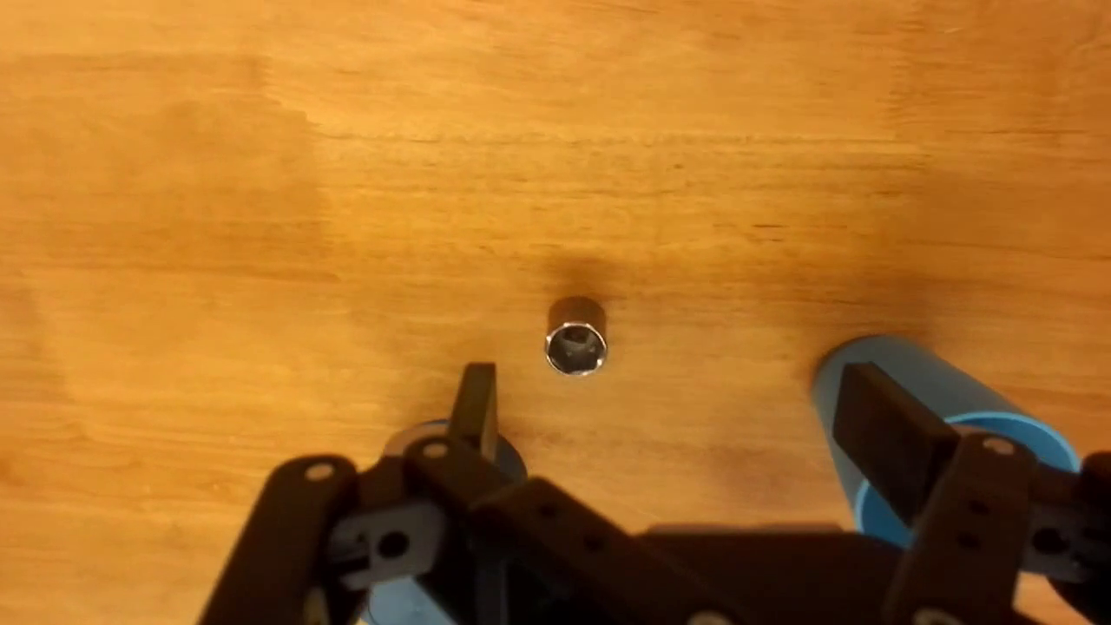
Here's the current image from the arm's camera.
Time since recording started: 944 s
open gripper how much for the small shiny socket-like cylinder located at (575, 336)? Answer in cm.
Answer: 2.5 cm
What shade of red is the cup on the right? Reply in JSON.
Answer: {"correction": "The cup on the right is blue, not red."}
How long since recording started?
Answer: It has been 944 s since recording started.
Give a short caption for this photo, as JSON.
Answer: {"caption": "A robot gripper above a wooden table with a small shiny metal cylinder"}
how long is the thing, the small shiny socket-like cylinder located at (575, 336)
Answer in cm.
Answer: 3.6 cm
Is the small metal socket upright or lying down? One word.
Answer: Upright
